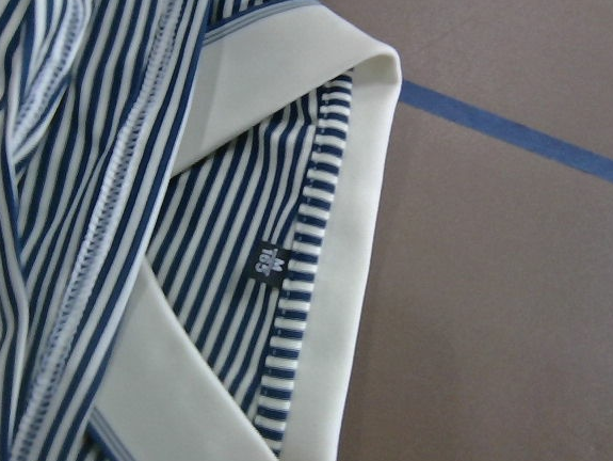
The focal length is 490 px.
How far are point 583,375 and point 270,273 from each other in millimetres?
132

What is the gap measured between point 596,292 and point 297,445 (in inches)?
5.36

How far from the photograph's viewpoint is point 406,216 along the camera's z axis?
0.195 metres

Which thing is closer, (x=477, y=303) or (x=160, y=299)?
(x=160, y=299)

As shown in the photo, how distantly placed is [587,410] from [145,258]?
7.07 inches

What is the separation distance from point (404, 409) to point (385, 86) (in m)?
0.123

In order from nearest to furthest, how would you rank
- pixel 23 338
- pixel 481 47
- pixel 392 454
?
pixel 23 338 → pixel 392 454 → pixel 481 47

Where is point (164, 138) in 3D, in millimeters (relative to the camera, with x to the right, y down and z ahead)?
(-51, -33, 176)

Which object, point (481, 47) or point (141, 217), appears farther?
point (481, 47)

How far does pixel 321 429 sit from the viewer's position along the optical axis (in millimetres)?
166

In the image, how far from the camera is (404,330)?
0.188 m

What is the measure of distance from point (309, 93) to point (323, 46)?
18mm

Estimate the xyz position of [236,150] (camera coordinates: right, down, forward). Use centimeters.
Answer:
(-2.6, -3.0, 18.4)

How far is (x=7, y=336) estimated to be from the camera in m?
0.159

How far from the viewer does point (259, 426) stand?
6.47 inches

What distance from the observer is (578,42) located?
22.2 cm

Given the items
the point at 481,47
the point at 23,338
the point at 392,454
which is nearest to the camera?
the point at 23,338

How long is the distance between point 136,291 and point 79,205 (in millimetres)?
36

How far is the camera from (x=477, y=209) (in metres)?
0.200

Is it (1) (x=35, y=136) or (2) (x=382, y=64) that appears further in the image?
(2) (x=382, y=64)

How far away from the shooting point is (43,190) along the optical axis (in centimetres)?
17.0

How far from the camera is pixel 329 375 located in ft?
0.562

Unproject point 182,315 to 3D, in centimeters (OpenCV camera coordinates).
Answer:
(-4.3, 3.0, 17.1)
